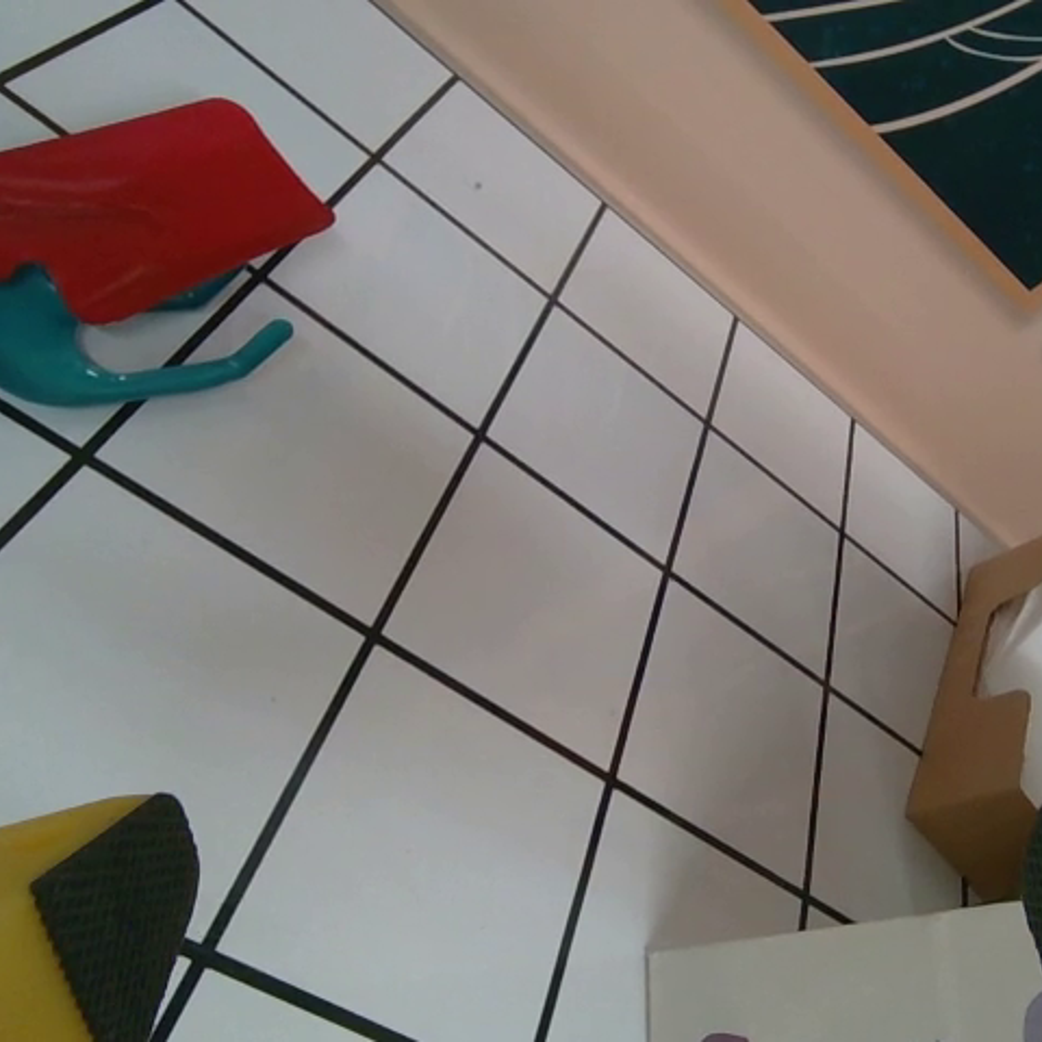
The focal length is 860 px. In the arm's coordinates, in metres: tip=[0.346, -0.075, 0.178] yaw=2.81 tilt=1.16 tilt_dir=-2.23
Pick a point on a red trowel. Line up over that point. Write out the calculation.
Red trowel: at (140, 207)
Spot straight below the gripper: (186, 977)
Offset right in the image ≈ -0.077 m
Offset up in the image ≈ 0.207 m
Image right, in the arm's axes = (cos(yaw), sin(yaw)) = (cos(2.81), sin(2.81)) = (-0.946, 0.326)
Image up, in the arm's axes = (-sin(yaw), cos(yaw)) = (-0.326, -0.946)
Move = offset right × image right + offset up × image up = -0.077 × (-0.946, 0.326) + 0.207 × (-0.326, -0.946) = (0.005, -0.221) m
New position = tip + move = (0.346, -0.075) + (0.005, -0.221) = (0.351, -0.296) m
Distance to move = √(0.005² + (-0.221)²) = 0.221 m
Lined up to begin with (within 0.02 m)? 0.221 ≥ 0.02, so no
